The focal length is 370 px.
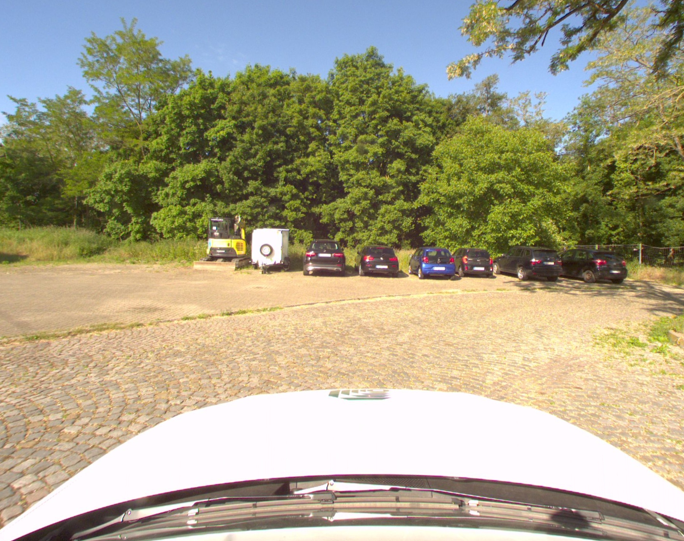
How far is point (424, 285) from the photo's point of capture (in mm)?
14196

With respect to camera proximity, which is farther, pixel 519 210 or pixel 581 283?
pixel 519 210

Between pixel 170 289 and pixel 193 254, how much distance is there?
9.90 metres

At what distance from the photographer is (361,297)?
35.3 feet

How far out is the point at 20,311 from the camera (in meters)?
7.76

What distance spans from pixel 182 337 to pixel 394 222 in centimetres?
2425

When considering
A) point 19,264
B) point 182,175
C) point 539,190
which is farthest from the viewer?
point 182,175

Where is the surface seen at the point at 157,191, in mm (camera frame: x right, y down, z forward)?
(-13772, -5855, 27948)

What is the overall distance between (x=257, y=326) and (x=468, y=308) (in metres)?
5.27

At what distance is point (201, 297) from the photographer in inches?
395

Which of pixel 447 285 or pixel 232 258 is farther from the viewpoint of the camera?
pixel 232 258

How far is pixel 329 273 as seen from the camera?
17.3m

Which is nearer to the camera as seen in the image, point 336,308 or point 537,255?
point 336,308

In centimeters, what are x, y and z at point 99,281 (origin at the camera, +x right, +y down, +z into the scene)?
(-817, 32, 1286)

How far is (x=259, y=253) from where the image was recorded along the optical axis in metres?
17.5

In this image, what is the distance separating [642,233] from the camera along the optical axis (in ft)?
117

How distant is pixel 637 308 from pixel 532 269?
7.45 metres

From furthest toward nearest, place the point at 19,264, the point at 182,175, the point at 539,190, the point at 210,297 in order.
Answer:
1. the point at 182,175
2. the point at 539,190
3. the point at 19,264
4. the point at 210,297

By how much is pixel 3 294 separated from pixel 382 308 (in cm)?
945

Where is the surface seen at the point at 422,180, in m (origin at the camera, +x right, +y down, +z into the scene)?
(7.10, -7.78, 31.80)

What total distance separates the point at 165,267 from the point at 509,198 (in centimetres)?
2453

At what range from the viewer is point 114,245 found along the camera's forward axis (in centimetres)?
2381

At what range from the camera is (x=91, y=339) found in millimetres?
5716
